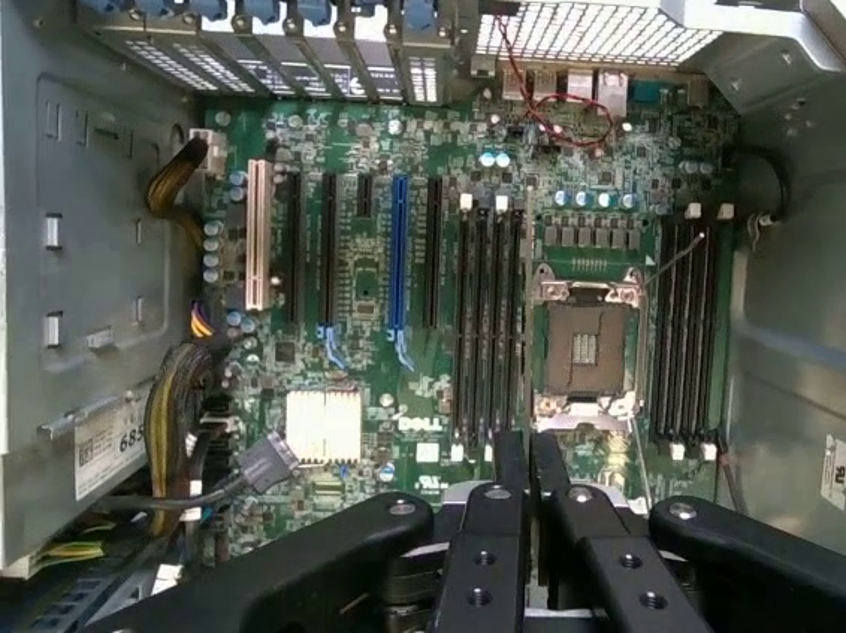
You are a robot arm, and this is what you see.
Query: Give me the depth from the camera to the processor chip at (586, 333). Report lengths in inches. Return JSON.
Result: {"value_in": 14}
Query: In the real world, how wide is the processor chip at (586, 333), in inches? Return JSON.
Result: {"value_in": 2}
